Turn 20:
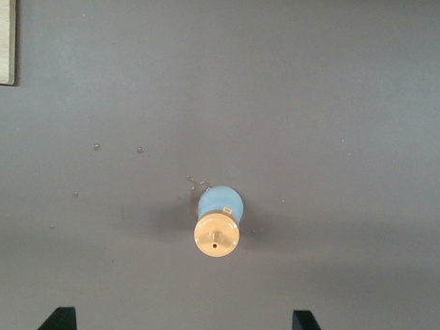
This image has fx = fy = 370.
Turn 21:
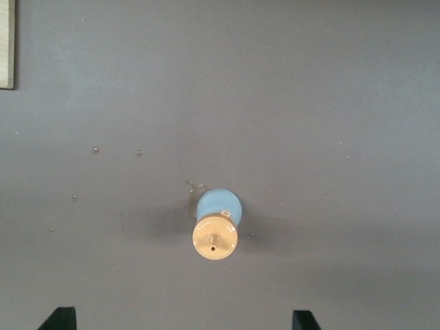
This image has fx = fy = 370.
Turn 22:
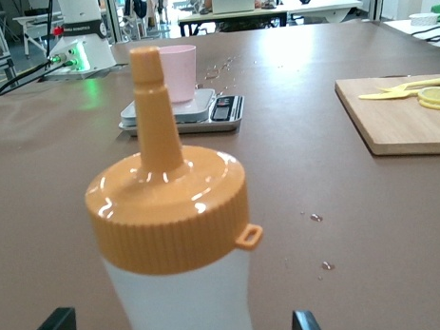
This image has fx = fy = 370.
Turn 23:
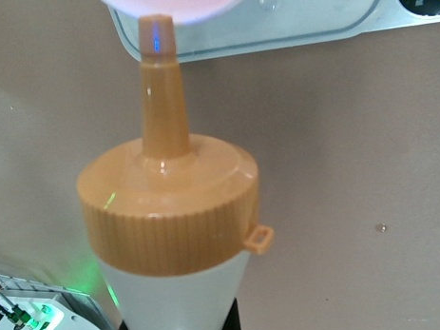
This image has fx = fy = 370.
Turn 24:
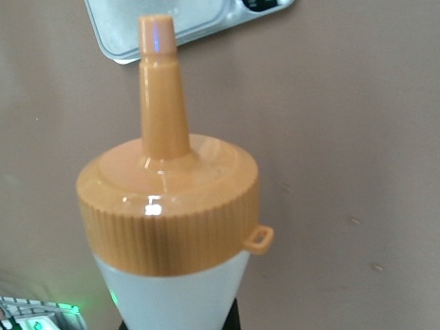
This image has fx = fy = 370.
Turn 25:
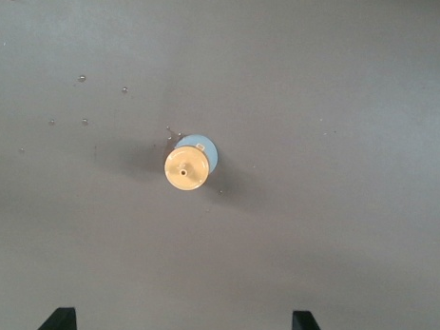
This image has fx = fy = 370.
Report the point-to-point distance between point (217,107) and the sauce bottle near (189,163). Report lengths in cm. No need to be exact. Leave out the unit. 18
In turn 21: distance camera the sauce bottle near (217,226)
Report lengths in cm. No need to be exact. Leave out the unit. 43
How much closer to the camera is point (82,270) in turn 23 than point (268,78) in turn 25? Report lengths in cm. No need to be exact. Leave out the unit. 9
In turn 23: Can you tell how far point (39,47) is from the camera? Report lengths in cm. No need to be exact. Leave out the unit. 29
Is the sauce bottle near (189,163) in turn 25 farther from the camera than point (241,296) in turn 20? Nope.
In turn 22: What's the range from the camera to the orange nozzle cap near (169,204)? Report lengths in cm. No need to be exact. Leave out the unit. 10
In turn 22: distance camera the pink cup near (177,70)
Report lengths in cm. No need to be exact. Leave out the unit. 60
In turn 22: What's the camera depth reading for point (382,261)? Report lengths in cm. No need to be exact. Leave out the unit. 30
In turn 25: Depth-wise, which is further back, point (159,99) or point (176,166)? point (159,99)
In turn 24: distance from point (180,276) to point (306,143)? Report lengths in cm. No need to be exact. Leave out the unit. 28
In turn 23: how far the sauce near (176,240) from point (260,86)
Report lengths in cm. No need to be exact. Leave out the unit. 18
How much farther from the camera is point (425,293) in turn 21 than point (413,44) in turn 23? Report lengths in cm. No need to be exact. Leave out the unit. 38
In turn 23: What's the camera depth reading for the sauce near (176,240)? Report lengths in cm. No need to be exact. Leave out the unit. 9
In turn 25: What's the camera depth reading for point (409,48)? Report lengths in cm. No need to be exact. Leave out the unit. 58
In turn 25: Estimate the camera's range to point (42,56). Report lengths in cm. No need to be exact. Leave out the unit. 58
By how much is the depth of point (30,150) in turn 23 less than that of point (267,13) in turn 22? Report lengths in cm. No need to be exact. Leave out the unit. 244
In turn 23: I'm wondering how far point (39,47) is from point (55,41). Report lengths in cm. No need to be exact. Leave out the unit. 2
